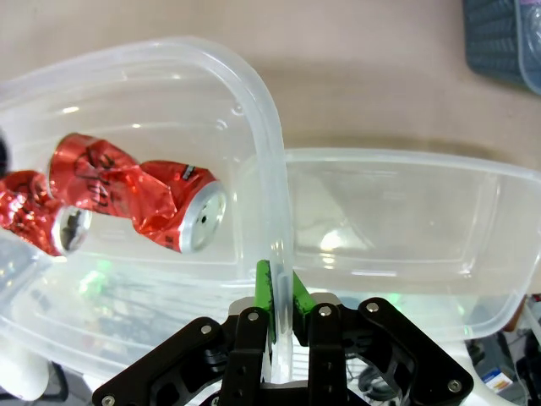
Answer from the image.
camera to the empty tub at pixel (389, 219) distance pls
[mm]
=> It's roughly 355 millimeters from the lens.
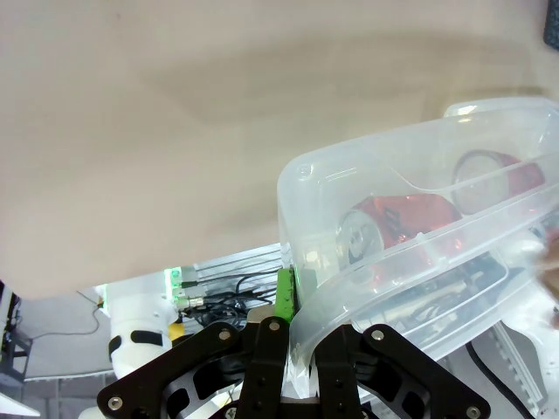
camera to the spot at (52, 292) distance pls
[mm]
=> It's roughly 401 millimeters from the lens.
